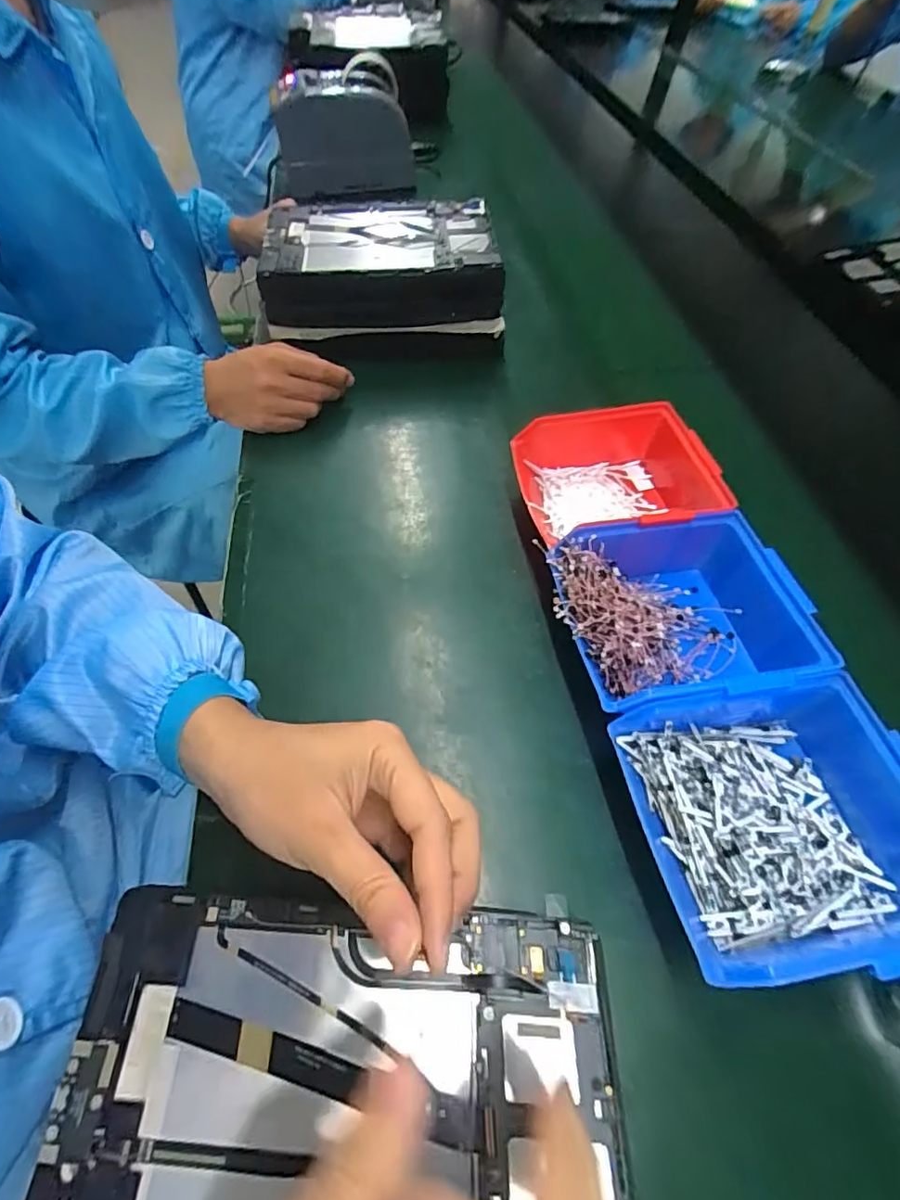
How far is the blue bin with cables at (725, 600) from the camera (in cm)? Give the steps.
Edges: (572, 636), (802, 588)
Real size ≈ 15.7 cm
Apparent size = sqrt((802 - 572)^2 + (636 - 588)^2) = 235 px
Focal length ≈ 530 px
Depth = focal length * real size / apparent size = 530 * 15.7 / 235 = 35.4 cm
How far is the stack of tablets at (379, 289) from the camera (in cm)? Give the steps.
Edges: (256, 286), (504, 273)
Real size ≈ 27.6 cm
Apparent size = sqrt((504 - 256)^2 + (286 - 273)^2) = 248 px
Depth = focal length * real size / apparent size = 530 * 27.6 / 248 = 59.0 cm
